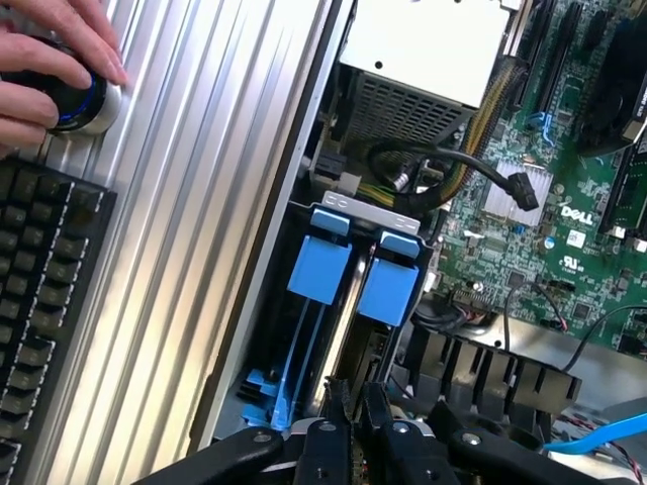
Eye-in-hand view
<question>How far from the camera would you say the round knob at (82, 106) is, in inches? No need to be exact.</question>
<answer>12</answer>
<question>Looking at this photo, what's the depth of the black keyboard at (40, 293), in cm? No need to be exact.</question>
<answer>30</answer>
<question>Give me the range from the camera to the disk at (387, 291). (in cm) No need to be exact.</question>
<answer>18</answer>
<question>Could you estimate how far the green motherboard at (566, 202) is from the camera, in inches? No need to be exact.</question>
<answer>12</answer>
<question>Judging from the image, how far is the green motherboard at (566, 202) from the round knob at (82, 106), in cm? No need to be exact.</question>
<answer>38</answer>
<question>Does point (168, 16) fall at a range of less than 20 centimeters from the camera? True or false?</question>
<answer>false</answer>
